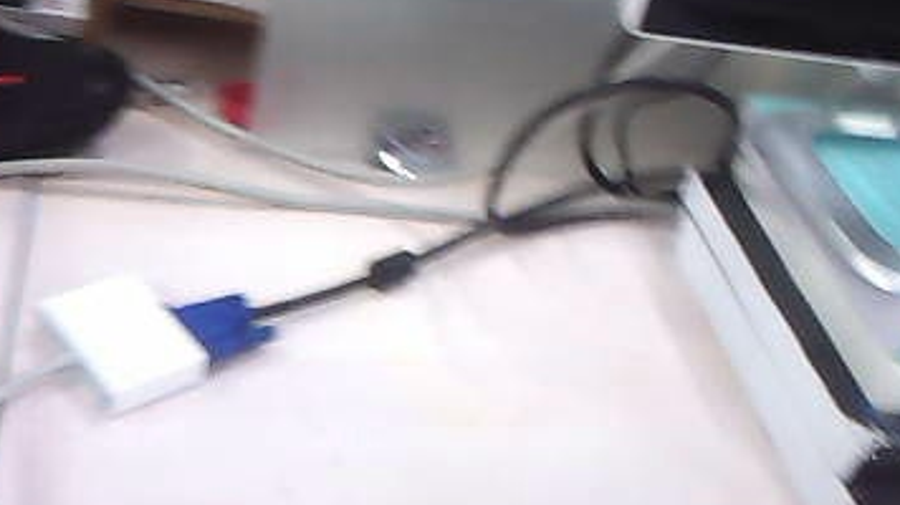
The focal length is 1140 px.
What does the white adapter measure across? About 0.040 metres across.
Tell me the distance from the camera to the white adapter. Around 0.449 metres.
